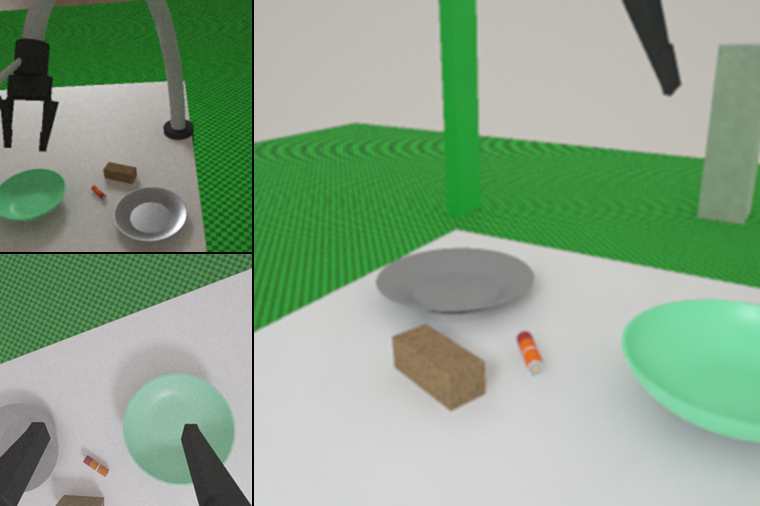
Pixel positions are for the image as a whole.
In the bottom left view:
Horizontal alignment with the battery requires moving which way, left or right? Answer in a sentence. With respect to the fingers, the battery is located on the left.
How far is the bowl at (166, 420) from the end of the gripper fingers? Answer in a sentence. The straight-line distance between the gripper tips and the bowl at (166, 420) is 21.7 centimeters.
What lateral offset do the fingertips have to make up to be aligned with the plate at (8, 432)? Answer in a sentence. The left/right gap between the gripper fingers and the plate at (8, 432) measures 23.9 centimeters left.
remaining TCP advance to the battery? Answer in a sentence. In the gripper's forward direction, the gap from the tips to the battery measures 10.0 centimeters.
